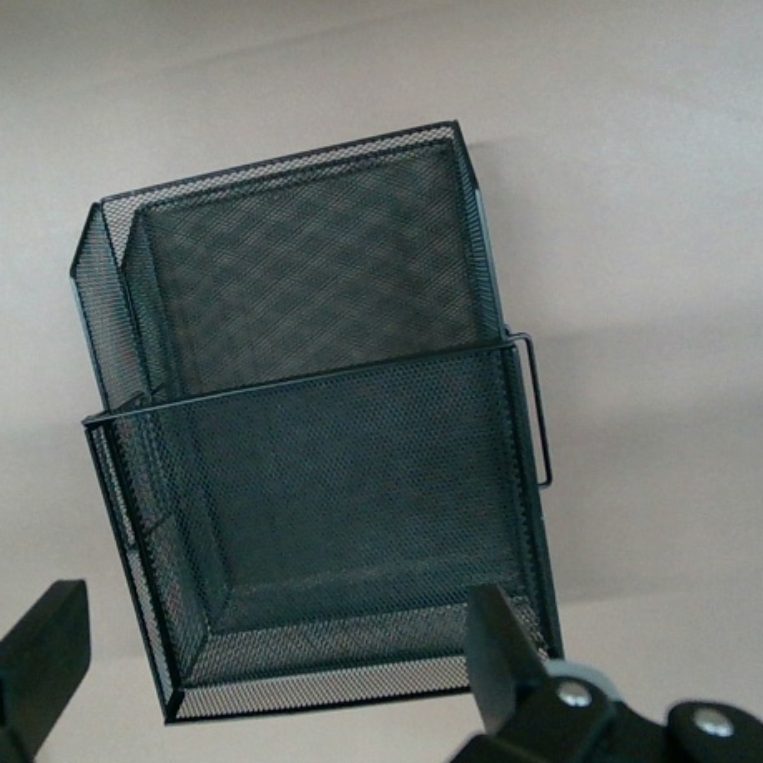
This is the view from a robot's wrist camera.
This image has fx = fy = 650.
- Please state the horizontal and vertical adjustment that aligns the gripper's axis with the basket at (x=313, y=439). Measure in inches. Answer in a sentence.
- You'd move 0.1 inches to the right and 1.5 inches down.
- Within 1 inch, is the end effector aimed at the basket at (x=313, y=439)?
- No
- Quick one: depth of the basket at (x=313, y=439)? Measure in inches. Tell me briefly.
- Looks like 20.2 inches.
